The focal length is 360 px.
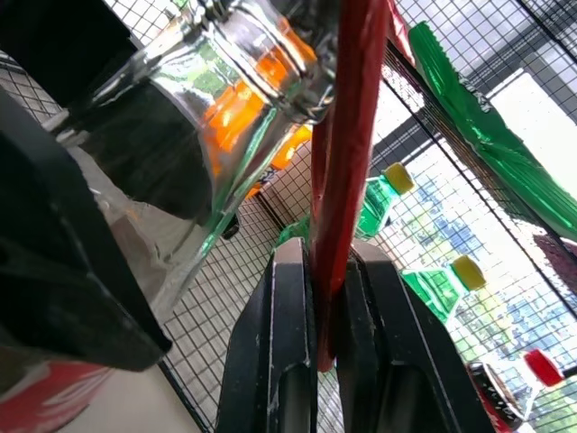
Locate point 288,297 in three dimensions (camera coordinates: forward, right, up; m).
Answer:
(0.069, 0.001, -0.016)

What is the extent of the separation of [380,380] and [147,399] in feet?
0.530

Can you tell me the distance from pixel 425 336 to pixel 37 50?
0.128m

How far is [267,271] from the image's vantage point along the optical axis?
7.6 centimetres

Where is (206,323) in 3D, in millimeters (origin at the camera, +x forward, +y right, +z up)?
(248, -55, -75)

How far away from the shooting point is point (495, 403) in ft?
0.945

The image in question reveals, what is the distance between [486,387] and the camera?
295mm

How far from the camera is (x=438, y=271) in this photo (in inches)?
12.64

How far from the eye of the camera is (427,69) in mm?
186

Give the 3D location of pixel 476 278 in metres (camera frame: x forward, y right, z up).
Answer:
(0.294, 0.159, -0.052)

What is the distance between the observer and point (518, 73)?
0.629 metres

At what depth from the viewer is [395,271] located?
73 millimetres

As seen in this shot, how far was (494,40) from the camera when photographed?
0.620 meters

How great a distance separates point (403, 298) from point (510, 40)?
2.410 feet

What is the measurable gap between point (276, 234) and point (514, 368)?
0.917 ft

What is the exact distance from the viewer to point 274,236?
0.450 meters

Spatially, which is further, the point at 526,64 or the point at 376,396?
the point at 526,64

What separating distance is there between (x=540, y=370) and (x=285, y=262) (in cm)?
32.0
